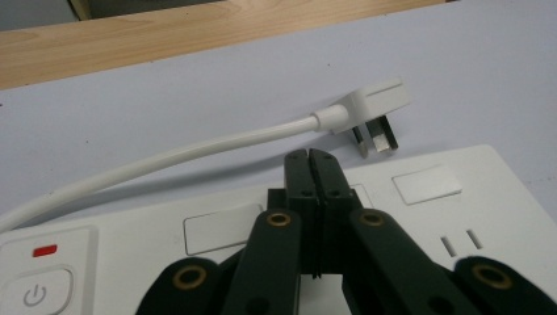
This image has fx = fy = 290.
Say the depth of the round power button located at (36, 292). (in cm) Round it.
Its depth is about 9 cm.

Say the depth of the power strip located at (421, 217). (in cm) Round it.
Its depth is about 12 cm.

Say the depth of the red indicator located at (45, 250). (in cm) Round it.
Its depth is about 9 cm.

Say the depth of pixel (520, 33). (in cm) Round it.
Its depth is about 26 cm.

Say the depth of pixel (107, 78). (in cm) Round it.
Its depth is about 18 cm.

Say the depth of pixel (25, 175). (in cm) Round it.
Its depth is about 14 cm.

